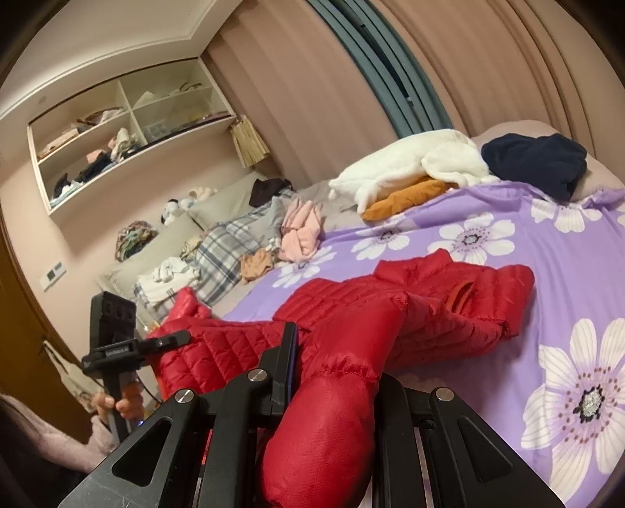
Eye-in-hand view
<question>Tell me the distance from the viewpoint to the spot at (509,185).</question>
<answer>0.44 m</answer>
<question>Guess how far the spot at (186,86) is from the lens.</question>
<answer>1.41 m</answer>
<question>Quick check: how far is the spot at (319,241) from the spot at (168,186)?</question>
<answer>1.32 m</answer>
